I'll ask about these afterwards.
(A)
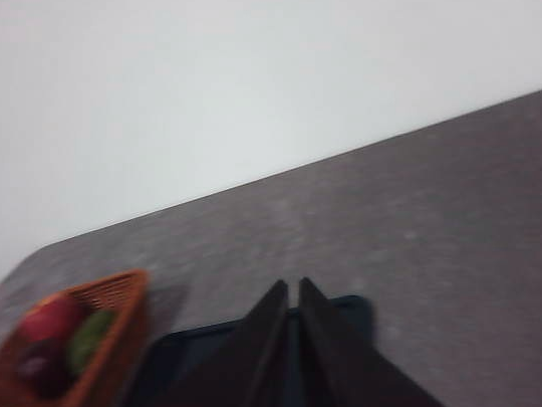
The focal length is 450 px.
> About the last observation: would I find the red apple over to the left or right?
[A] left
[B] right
[A] left
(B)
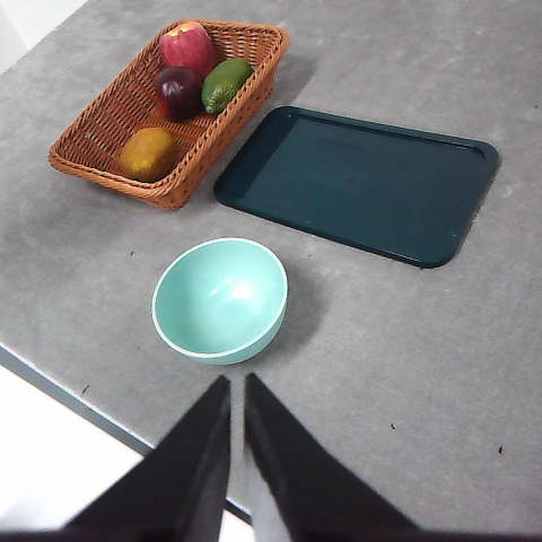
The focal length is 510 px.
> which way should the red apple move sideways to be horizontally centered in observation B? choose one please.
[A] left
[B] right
[B] right
